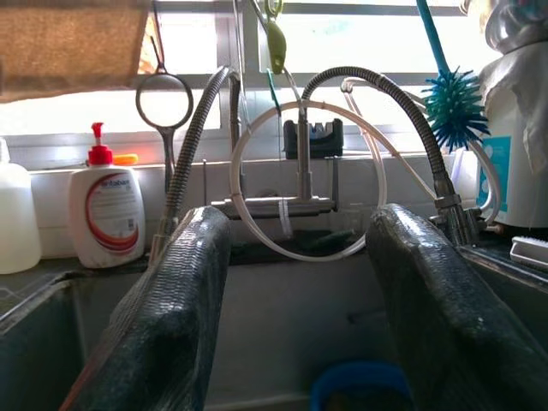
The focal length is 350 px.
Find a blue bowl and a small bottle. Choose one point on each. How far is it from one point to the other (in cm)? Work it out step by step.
Blue bowl: at (364, 376), depth ≈ 49.0 cm
Small bottle: at (105, 200), depth ≈ 43.5 cm
Gap across the image ≈ 42.3 cm
Depth gap = 49.0 - 43.5 = 5.5 cm
Total distance = √(gap across the image² + depth gap²) = √(42.3² + 5.5²) = 42.7 cm
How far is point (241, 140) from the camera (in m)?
0.456
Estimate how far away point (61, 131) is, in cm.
53.9
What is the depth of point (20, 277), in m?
0.422
